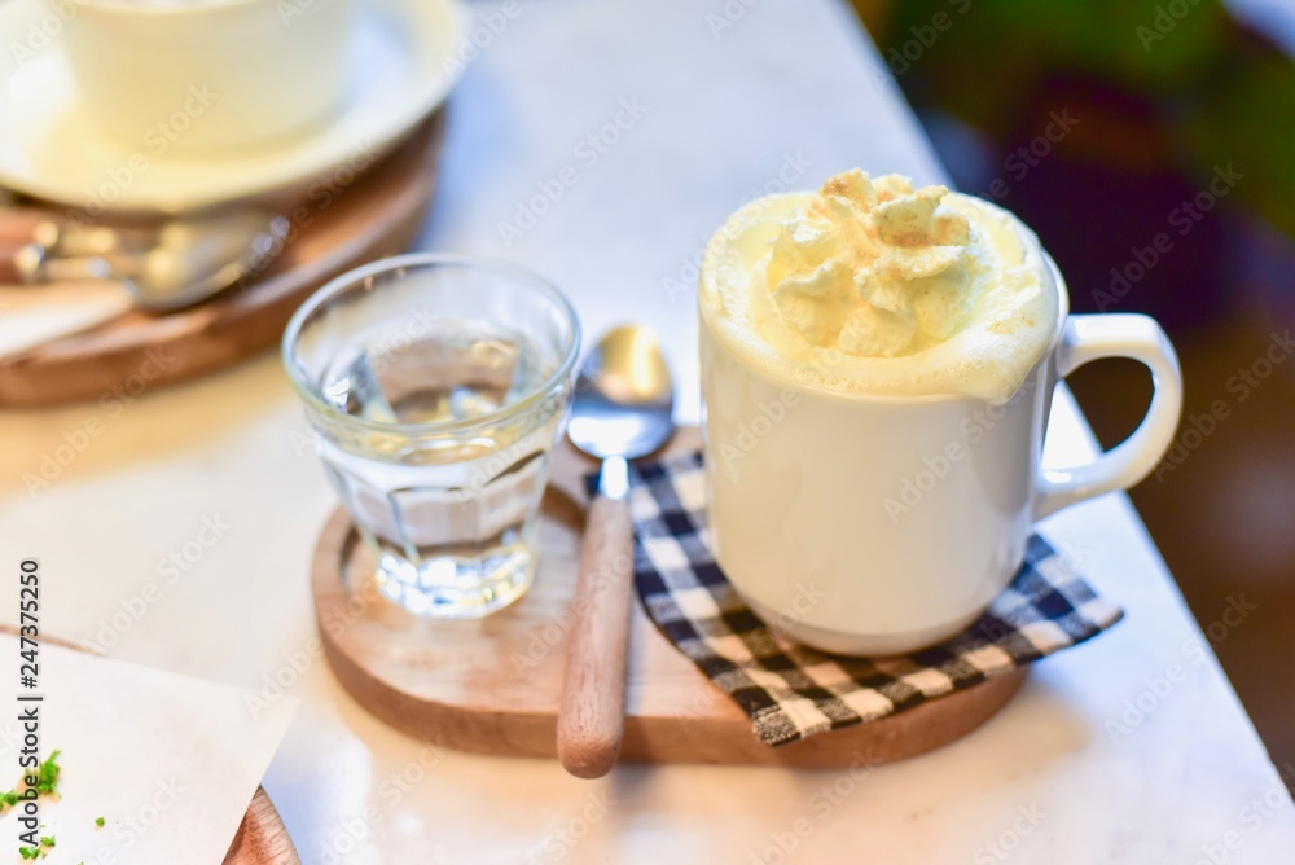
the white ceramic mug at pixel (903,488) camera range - 18.0 in.
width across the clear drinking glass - 2.8 in.
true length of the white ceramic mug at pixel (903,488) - 4.8 in.
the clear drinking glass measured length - 4.1 in.
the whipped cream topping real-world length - 3.4 in.
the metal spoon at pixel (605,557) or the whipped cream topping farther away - The metal spoon.
